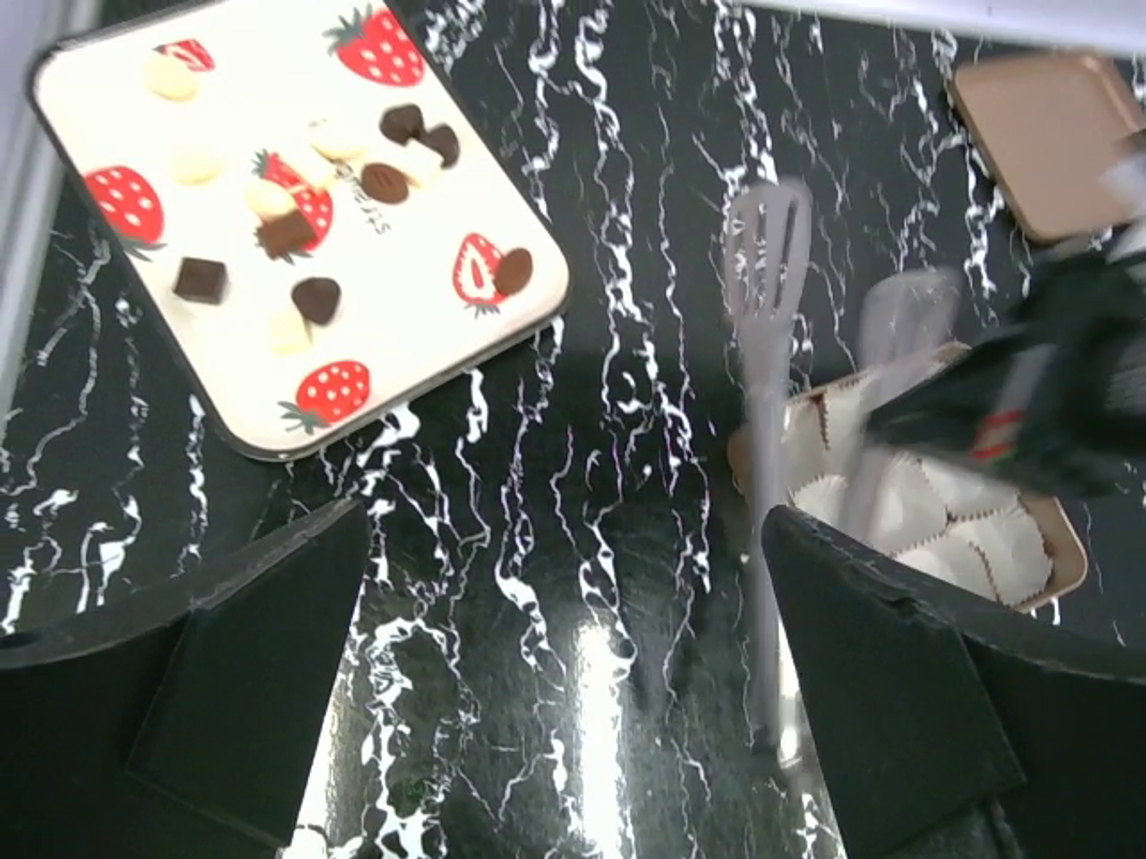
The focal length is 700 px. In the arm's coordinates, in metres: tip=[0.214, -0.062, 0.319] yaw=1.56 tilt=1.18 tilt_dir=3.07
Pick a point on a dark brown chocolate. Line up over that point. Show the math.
Dark brown chocolate: at (201, 281)
Going straight down, the gripper lands at: (489, 615)
Gap right in the image ≈ -0.200 m
Gap up in the image ≈ 0.205 m
Image right, in the arm's axes = (cos(yaw), sin(yaw)) = (cos(1.56), sin(1.56)) = (0.011, 1.000)
Image up, in the arm's axes = (-sin(yaw), cos(yaw)) = (-1.000, 0.011)
Move = gap right × image right + gap up × image up = -0.200 × (0.011, 1.000) + 0.205 × (-1.000, 0.011) = (-0.207, -0.198) m
Goal = tip + move = (0.214, -0.062) + (-0.207, -0.198) = (0.007, -0.260) m
Length of the move = √((-0.207)² + (-0.198)²) = 0.286 m
Lined up already (within 0.02 m)? 0.286 ≥ 0.02, so no
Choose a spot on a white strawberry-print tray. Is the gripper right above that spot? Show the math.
White strawberry-print tray: at (423, 314)
Going straight down, the gripper lands at: (489, 615)
Gap right in the image ≈ -0.057 m
Gap up in the image ≈ 0.202 m
Image right, in the arm's axes = (cos(yaw), sin(yaw)) = (cos(1.56), sin(1.56)) = (0.011, 1.000)
Image up, in the arm's axes = (-sin(yaw), cos(yaw)) = (-1.000, 0.011)
Move = gap right × image right + gap up × image up = -0.057 × (0.011, 1.000) + 0.202 × (-1.000, 0.011) = (-0.203, -0.055) m
Goal = tip + move = (0.214, -0.062) + (-0.203, -0.055) = (0.011, -0.117) m
Length of the move = √((-0.203)² + (-0.055)²) = 0.210 m
Lined up (within 0.02 m)? 0.210 ≥ 0.02, so no
